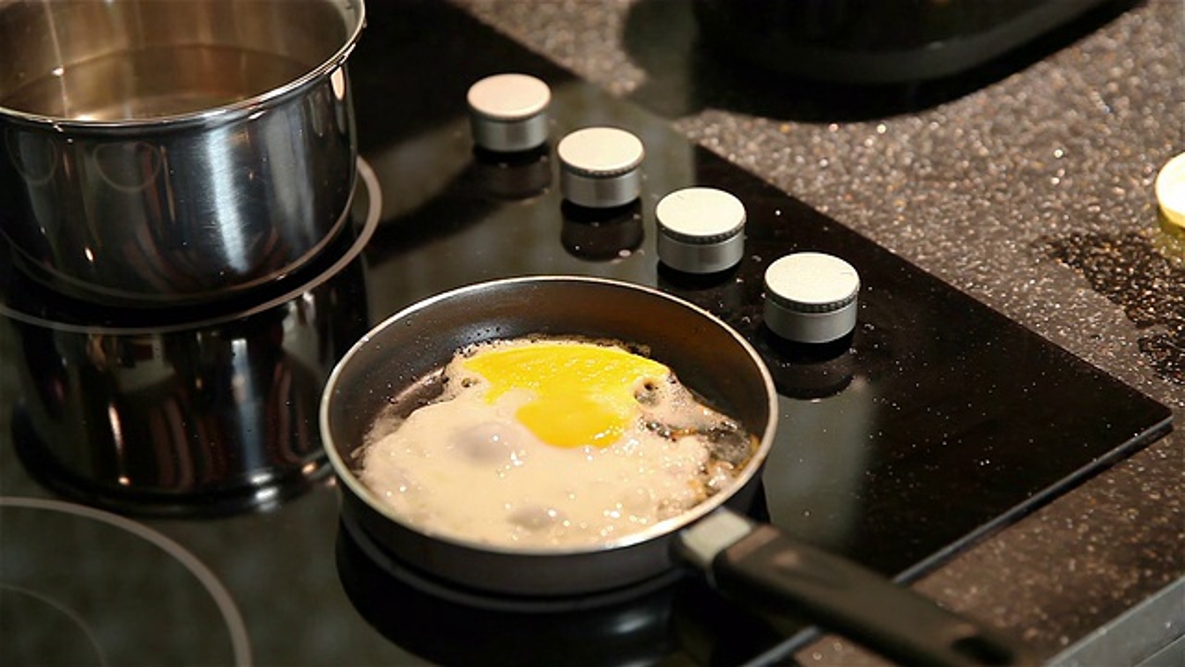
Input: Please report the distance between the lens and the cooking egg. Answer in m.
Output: 0.897
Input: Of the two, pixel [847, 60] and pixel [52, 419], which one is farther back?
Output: pixel [847, 60]
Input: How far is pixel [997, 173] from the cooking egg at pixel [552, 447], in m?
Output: 0.339
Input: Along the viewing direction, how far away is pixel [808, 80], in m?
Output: 1.198
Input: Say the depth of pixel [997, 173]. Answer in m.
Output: 1.122
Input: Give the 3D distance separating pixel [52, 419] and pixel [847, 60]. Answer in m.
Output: 0.459
